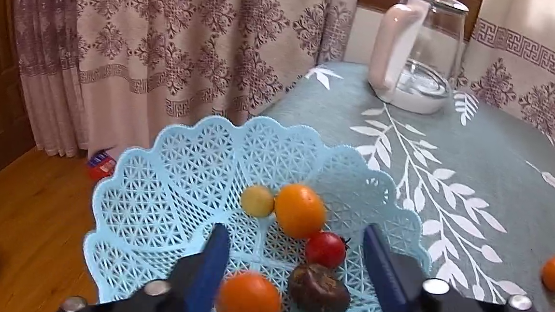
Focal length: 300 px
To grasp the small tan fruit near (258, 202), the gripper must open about 2.7 cm.
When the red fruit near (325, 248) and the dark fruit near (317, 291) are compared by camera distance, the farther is the red fruit.
